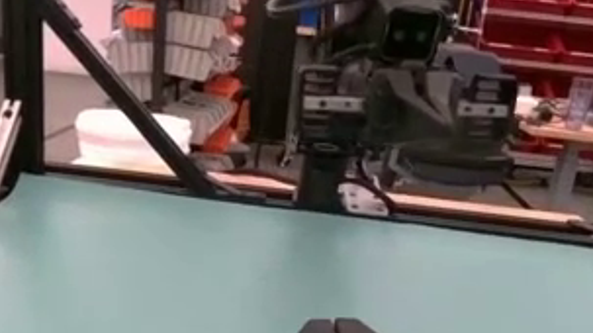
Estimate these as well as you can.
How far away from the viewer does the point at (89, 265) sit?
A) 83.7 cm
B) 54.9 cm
B
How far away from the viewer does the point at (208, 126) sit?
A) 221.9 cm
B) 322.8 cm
B
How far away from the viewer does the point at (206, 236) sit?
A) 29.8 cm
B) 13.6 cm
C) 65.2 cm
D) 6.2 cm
C
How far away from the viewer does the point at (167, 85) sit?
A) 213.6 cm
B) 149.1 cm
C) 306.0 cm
C
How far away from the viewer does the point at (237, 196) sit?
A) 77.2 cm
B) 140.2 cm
A
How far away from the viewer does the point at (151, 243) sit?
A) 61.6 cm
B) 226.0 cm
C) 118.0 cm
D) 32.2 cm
A
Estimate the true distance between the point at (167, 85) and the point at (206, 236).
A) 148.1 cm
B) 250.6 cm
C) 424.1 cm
B
